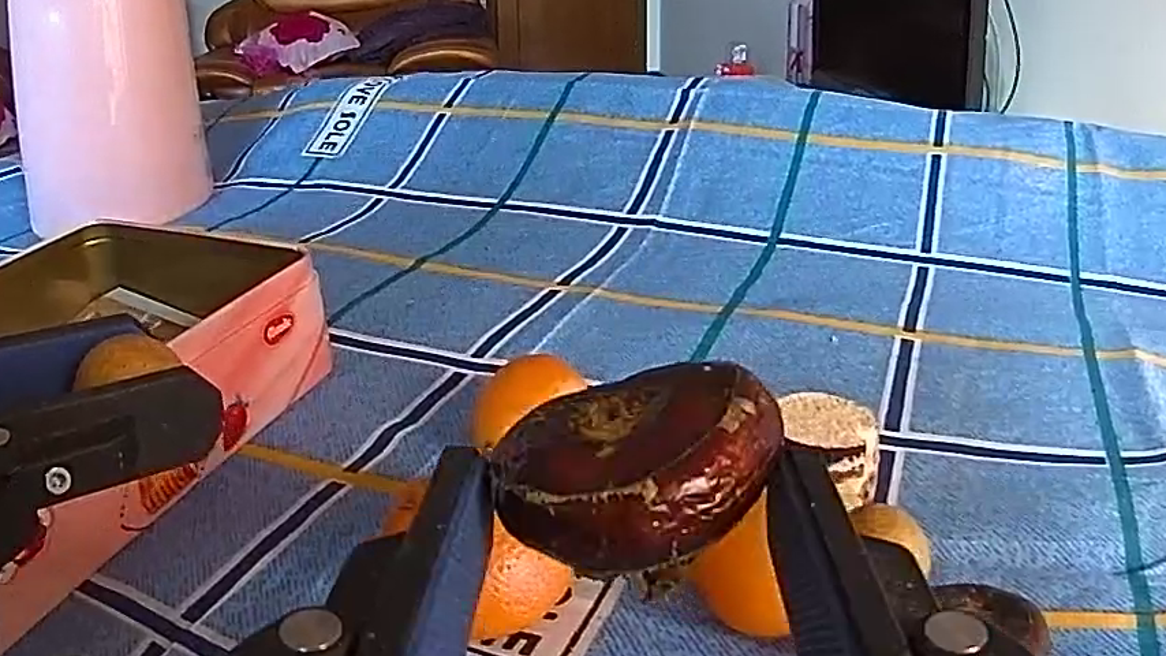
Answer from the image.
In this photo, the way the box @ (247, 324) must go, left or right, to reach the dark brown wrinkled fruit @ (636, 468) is right.
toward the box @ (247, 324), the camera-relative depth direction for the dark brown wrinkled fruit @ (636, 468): farther
